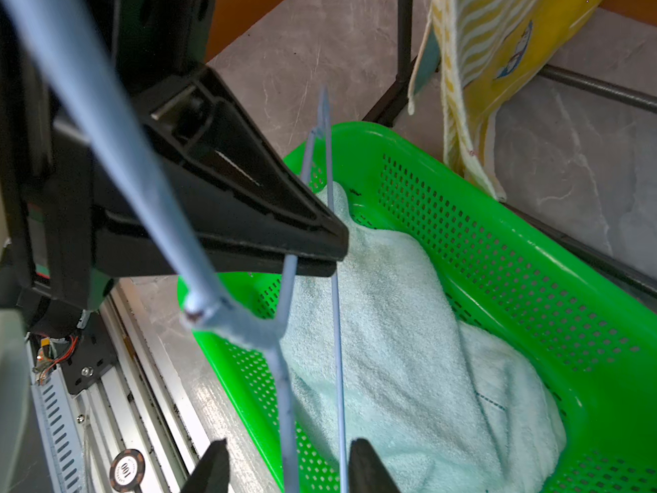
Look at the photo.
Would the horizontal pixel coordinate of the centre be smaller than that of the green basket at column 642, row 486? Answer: Yes
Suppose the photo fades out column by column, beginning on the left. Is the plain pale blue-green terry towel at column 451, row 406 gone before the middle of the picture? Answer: No
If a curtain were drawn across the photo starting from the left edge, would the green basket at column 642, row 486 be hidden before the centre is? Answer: No
